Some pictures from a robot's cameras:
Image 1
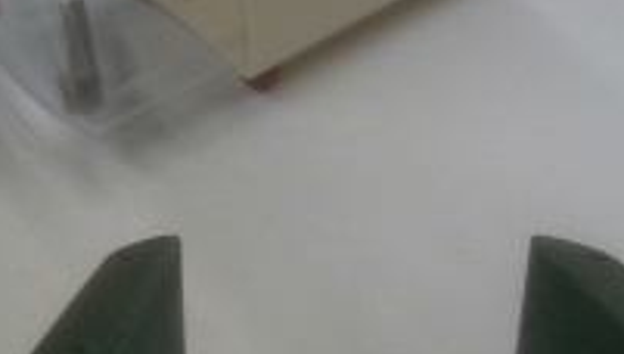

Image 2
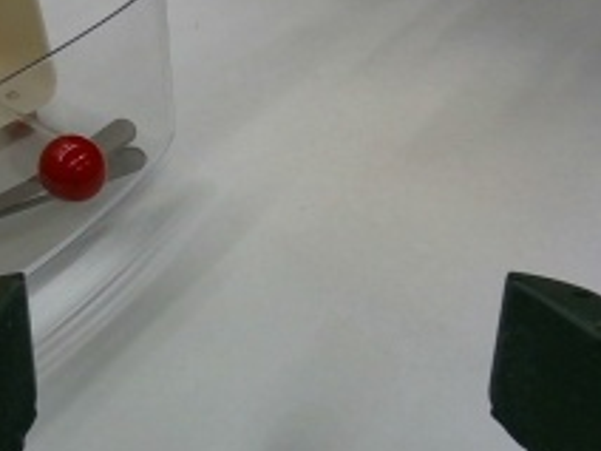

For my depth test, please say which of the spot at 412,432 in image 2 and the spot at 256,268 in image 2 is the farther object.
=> the spot at 256,268 in image 2
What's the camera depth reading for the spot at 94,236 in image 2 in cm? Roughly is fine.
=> around 21 cm
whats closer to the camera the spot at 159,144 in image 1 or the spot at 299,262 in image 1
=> the spot at 299,262 in image 1
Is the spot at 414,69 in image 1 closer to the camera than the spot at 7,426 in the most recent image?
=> no
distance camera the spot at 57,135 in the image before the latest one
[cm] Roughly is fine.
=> around 28 cm
